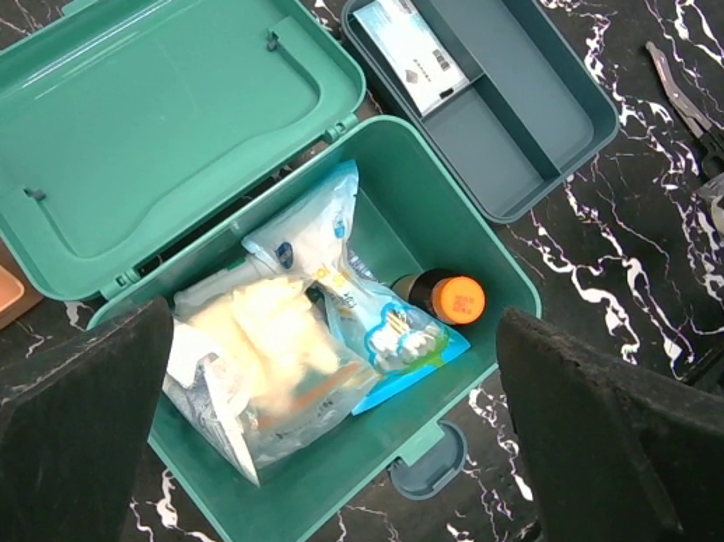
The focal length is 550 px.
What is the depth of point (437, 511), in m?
0.416
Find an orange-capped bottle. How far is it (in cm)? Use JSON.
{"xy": [446, 293], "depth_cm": 33.3}
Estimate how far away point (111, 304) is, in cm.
27.3
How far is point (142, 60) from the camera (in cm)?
34.3
